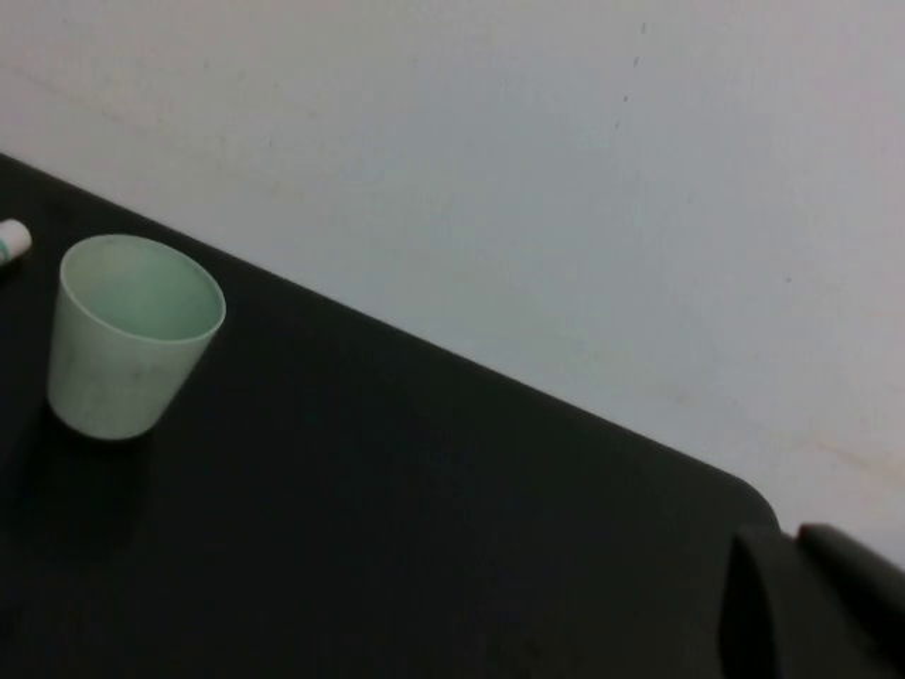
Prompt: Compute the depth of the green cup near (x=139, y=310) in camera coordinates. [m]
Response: 0.462 m.

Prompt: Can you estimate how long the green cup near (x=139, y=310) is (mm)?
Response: 104 mm.

